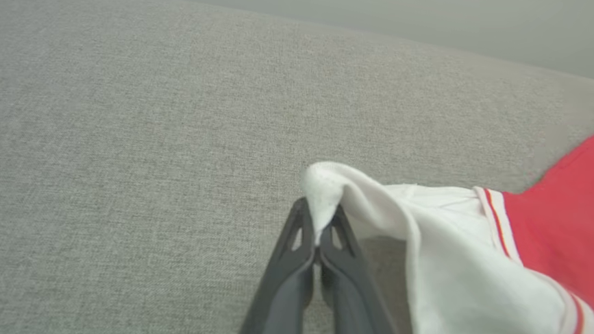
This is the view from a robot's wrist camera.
Q1. Which of the two, the surface at (401, 84) or the surface at (12, 225), is further from the camera? Use a full sentence.
A1. Of the surface at (401, 84) and the surface at (12, 225), the more distant from the viewpoint is the surface at (401, 84).

Q2. Which of the two, the surface at (87, 151) or the surface at (5, 328), is further from the camera? Use a full sentence.
A2. Of the surface at (87, 151) and the surface at (5, 328), the more distant from the viewpoint is the surface at (87, 151).

Q3. Which of the two, the surface at (1, 25) or the surface at (15, 237), is further from the camera? Use a full sentence.
A3. Of the surface at (1, 25) and the surface at (15, 237), the more distant from the viewpoint is the surface at (1, 25).

Q4. Where along the depth axis is the surface at (337, 3), counting from the camera? Use a full sentence.
A4. The distance from the camera to the surface at (337, 3) is 608 mm.

Q5. distance from the surface at (337, 3) to the surface at (87, 151)? Use a full sentence.
A5. Going straight from the surface at (337, 3) to the surface at (87, 151) covers 543 mm.

Q6. Not the pixel distance, the real one: how far is the surface at (5, 328) from the surface at (401, 84)? Reply in plain English.
A6. Straight-line distance, the surface at (5, 328) to the surface at (401, 84): 303 mm.

Q7. Find the distance between the surface at (1, 25) and the surface at (15, 237). Use a full sentence.
A7. distance from the surface at (1, 25) to the surface at (15, 237) is roughly 241 mm

